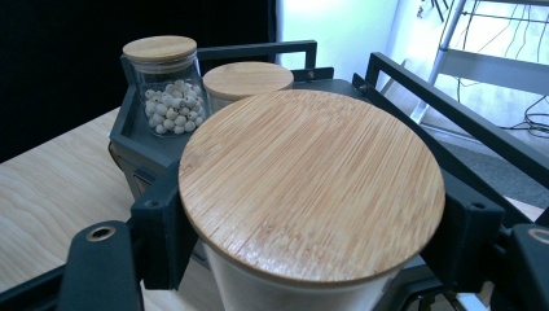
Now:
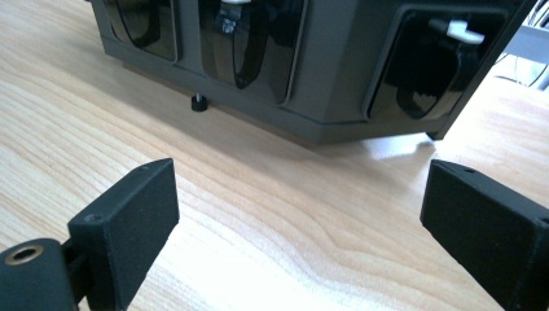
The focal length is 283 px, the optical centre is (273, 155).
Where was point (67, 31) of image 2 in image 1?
[114, 184]
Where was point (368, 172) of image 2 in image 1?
out of view
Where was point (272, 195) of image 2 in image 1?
out of view
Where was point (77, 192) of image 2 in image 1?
out of view
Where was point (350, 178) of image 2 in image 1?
out of view
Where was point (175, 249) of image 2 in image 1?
out of view
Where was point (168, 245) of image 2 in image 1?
out of view
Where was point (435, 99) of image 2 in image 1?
out of view
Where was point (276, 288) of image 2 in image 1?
out of view
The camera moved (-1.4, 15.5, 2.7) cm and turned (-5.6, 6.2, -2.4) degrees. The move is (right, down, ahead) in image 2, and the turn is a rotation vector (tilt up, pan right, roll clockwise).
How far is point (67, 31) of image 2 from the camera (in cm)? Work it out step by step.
Match in image 1: (114, 184)
Lens distortion: small
Without the rotation = (114, 184) rotated by (5.6, -6.2, 2.4) degrees = (71, 150)
Disparity in y = 150 - 31 = 119 px
Pixels from centre = 150 - 155 = -5 px
Depth = (focal length * move down - pixels from centre * move ahead) / disparity = (283 * 15.5 - (-5) * 2.7) / 119 = (4386.5 - (-13.5)) / 119 = 4400 / 119 = 37.0 cm
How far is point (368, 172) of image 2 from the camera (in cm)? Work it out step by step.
Match in image 1: out of view, so can't triangulate
Estimated depth ≈ 24.2 cm
